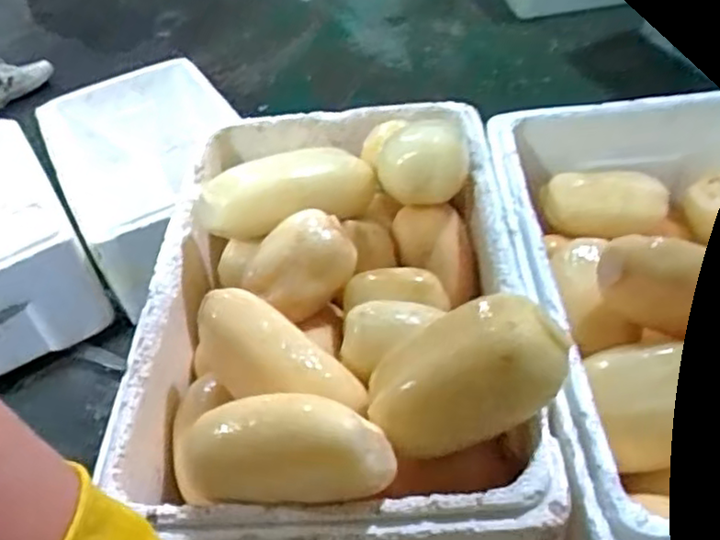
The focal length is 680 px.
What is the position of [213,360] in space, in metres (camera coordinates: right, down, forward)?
(-0.109, 0.067, 0.508)

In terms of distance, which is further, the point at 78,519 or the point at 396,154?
the point at 396,154

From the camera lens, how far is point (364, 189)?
23.25 inches

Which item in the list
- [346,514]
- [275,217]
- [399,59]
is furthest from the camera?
[399,59]

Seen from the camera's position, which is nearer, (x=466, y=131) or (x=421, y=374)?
(x=421, y=374)

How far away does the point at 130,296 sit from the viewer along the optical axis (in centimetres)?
97.1

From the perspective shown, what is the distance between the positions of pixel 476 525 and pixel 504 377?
0.089 meters

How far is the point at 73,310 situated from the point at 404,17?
3.107 feet

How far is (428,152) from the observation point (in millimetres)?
577

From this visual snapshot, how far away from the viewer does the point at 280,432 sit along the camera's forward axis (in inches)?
15.20

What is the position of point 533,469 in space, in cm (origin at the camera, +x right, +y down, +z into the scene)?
(10.2, 11.8, 40.3)

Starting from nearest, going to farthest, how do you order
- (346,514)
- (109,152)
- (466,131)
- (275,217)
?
(346,514) → (275,217) → (466,131) → (109,152)

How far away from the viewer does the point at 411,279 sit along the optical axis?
554 mm

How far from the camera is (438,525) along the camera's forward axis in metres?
0.395

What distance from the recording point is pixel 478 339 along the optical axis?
0.402 meters

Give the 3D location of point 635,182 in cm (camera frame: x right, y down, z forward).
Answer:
(26.7, -8.5, 66.2)

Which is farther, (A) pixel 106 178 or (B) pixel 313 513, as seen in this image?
(A) pixel 106 178

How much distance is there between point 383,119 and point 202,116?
653 millimetres

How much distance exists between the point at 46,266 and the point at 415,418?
73.1cm

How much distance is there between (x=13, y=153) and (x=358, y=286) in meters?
0.901

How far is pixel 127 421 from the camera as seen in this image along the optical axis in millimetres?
457

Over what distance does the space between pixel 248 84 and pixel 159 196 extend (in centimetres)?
48.8

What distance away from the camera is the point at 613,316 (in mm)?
528
